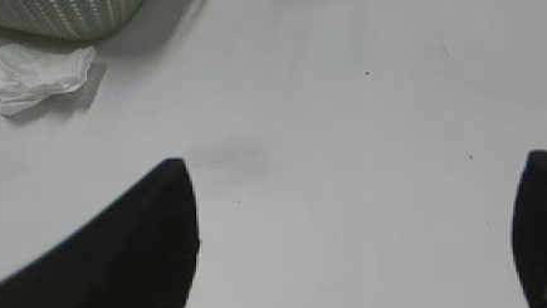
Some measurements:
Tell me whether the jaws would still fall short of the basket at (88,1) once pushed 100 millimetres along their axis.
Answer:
yes
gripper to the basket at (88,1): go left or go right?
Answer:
left
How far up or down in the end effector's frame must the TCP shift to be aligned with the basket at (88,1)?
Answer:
55 millimetres down
